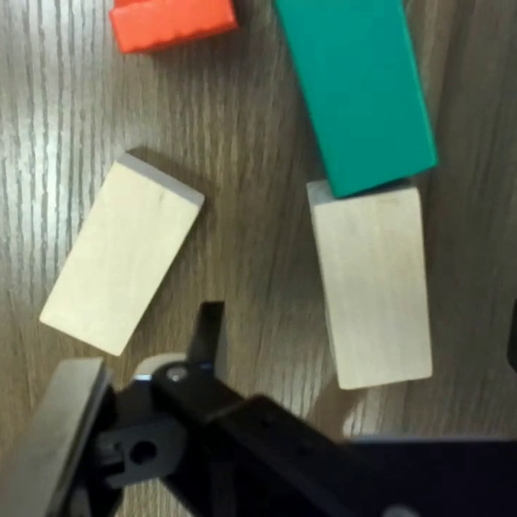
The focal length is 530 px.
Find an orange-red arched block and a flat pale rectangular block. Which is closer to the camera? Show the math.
Orange-red arched block: at (174, 26), depth ~ 12.8 cm
Flat pale rectangular block: at (123, 254), depth ~ 16.3 cm
Compare the depths: 12.8 < 16.3
Closer to the camera: orange-red arched block
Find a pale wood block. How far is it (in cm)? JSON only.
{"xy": [375, 287], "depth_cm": 16.2}
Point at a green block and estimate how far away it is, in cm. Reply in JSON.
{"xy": [360, 92], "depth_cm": 13.8}
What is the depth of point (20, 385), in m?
0.196
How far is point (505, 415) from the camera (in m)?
0.207
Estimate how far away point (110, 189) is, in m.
0.157
